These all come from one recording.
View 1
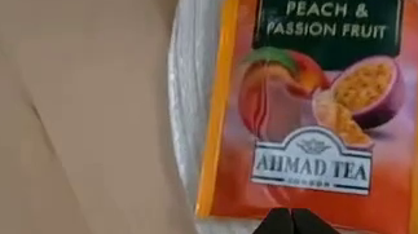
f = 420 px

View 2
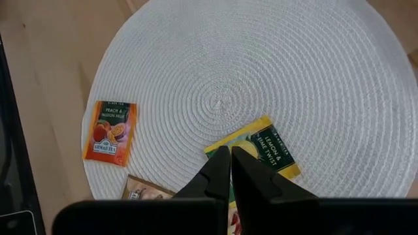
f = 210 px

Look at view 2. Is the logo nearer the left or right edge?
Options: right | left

left

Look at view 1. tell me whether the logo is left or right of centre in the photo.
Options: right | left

right

